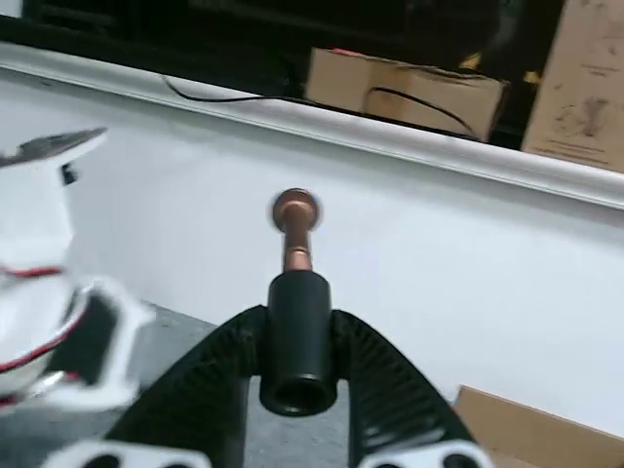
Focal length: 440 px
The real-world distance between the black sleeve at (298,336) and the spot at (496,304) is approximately 38.8 cm.
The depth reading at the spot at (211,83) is 47.7 cm.
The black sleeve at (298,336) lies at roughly 11.4 cm from the camera.
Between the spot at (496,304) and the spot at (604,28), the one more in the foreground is the spot at (604,28).
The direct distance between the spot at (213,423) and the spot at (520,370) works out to 44.8 cm.
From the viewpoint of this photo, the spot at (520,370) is 45.8 cm away.
